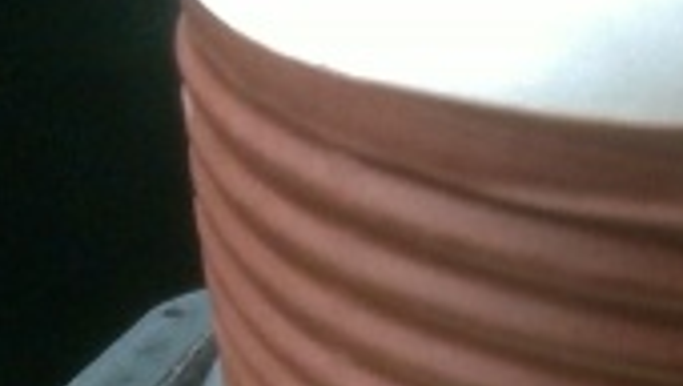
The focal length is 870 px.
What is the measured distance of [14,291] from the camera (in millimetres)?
1223

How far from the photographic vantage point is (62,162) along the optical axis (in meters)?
1.295

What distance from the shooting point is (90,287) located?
131.4 cm

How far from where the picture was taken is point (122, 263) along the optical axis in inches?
53.50
